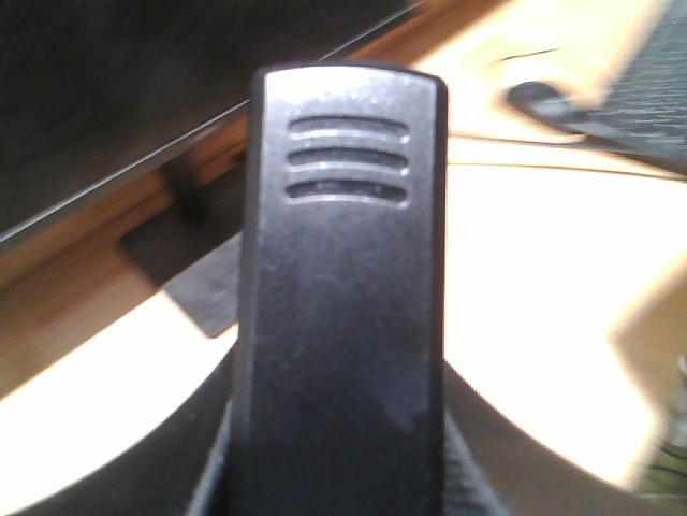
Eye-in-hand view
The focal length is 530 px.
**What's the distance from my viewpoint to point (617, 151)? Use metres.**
0.567 m

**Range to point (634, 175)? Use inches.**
21.7 in

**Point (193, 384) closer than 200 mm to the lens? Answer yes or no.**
no

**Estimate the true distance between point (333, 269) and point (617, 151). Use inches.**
23.1 in

